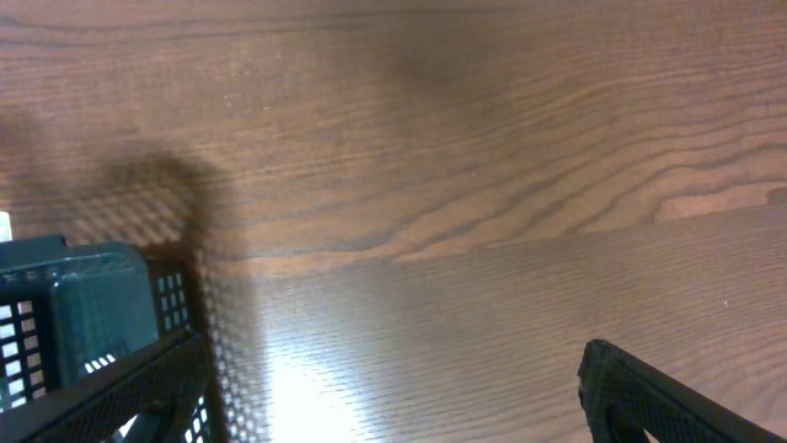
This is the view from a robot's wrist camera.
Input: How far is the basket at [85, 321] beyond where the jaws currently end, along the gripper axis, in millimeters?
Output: 163 millimeters ahead.
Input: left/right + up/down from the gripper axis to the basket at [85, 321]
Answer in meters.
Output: Shift 0.228 meters left and 0.121 meters down.
